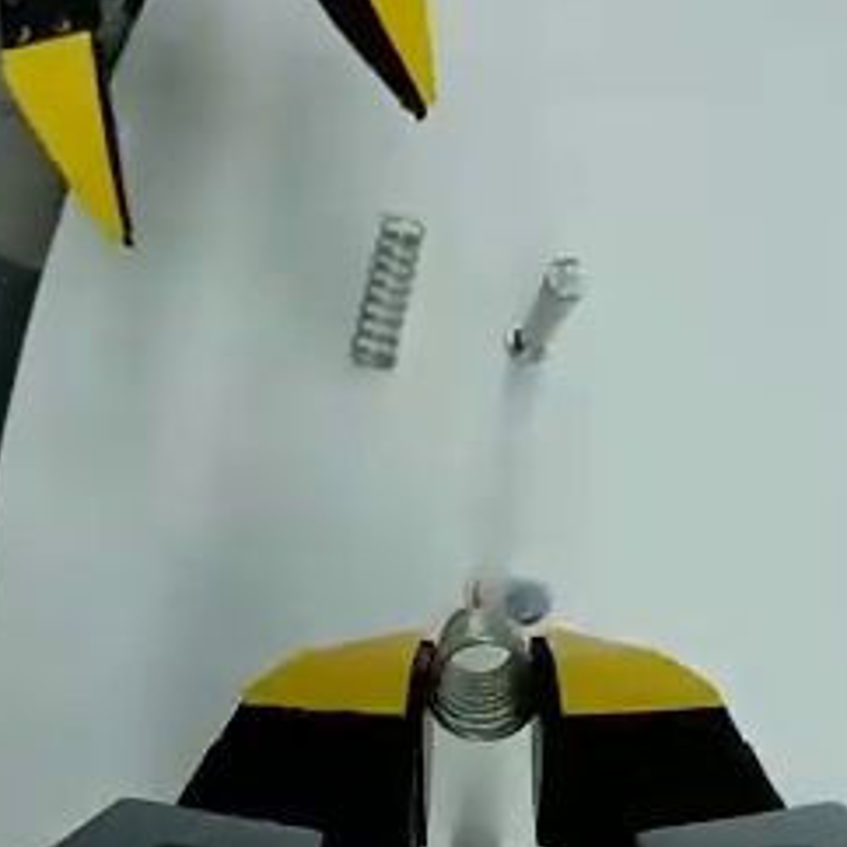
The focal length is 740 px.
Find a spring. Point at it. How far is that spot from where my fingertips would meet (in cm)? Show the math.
Where the fingertips would meet: pixel (477, 661), depth ~ 12.5 cm
Spring: pixel (376, 337), depth ~ 25.1 cm
Ahead = object depth - fingertip depth = 25.1 - 12.5 = 12.6 cm
Right of the fingertips ~ -3.1 cm
Down from the fingertips ~ -5.7 cm
Distance = sqrt(ahead**2 + right**2 + down**2) = sqrt(12.6**2 + (-3.1)**2 + (-5.7)**2) = 14.2 cm
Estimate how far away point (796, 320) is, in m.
0.272
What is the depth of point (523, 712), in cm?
10.4
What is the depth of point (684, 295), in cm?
27.1
